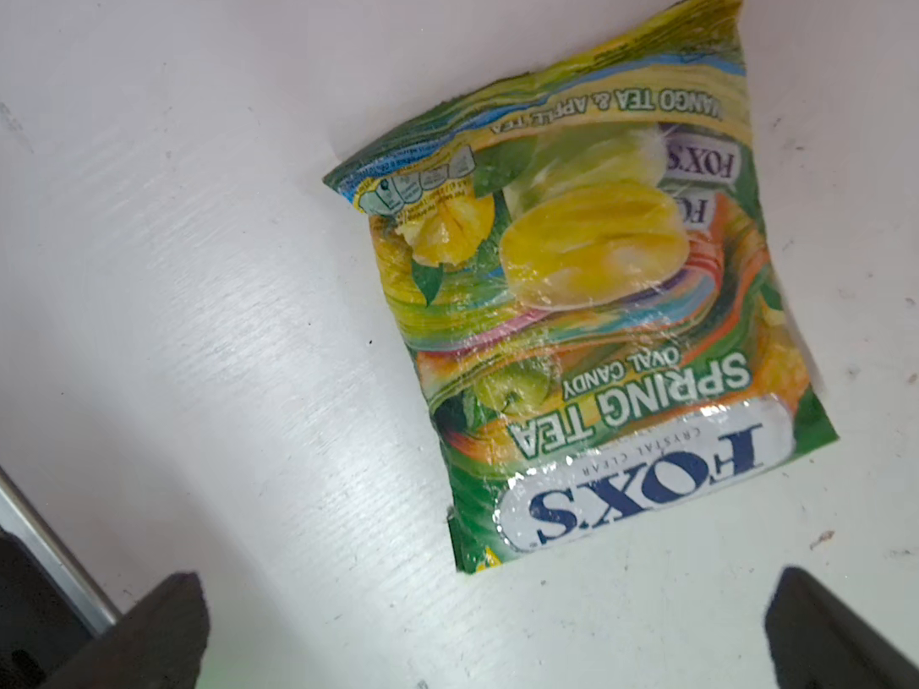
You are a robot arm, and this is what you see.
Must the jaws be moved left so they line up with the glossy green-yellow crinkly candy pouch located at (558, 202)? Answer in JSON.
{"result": false}
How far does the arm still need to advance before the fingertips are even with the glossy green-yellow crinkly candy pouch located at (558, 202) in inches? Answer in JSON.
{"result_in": 3.5}
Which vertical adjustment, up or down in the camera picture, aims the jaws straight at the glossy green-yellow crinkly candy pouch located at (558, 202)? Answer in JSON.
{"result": "up"}
